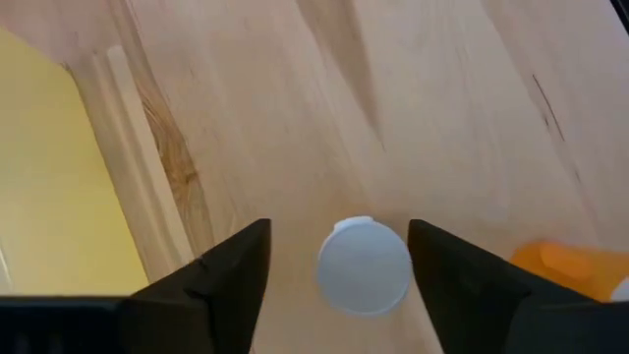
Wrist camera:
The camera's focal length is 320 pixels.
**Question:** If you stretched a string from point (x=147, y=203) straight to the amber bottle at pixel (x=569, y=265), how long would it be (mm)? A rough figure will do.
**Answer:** 203 mm

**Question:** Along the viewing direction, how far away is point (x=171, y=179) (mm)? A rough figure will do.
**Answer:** 167 mm

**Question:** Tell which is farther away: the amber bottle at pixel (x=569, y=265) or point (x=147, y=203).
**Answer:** Point (x=147, y=203)

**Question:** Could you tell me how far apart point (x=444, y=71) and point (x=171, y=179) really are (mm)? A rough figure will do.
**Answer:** 152 mm

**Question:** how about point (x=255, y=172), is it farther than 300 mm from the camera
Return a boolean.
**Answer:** False

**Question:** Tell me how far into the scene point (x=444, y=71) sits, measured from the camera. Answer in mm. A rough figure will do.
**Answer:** 162 mm

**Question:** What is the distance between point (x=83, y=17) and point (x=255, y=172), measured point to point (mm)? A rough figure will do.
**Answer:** 133 mm

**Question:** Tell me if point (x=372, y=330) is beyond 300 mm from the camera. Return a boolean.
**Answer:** False

